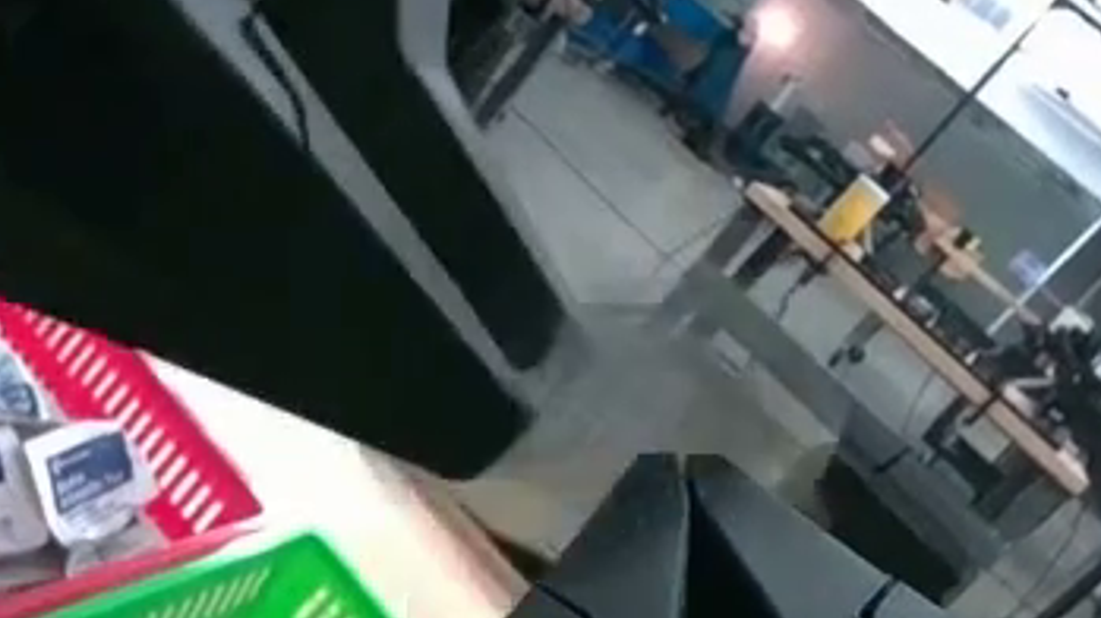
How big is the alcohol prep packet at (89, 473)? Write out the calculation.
Real size ≈ 3.8 cm
Opposite edges: (73, 423), (110, 533)
Size in pixels = √((110 − 73)² + (533 − 423)²) = 116 px
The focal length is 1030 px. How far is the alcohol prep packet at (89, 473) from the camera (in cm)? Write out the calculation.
Depth = focal length × real size ÷ size in pixels = 1030 × 3.8 ÷ 116 = 33.7 cm
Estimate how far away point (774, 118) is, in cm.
444.4
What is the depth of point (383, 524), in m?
0.485
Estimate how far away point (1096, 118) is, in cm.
400.8
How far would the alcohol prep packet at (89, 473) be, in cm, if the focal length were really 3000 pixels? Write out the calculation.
Depth = focal length × real size ÷ size in pixels = 3000 × 3.8 ÷ 116 = 98.3 cm
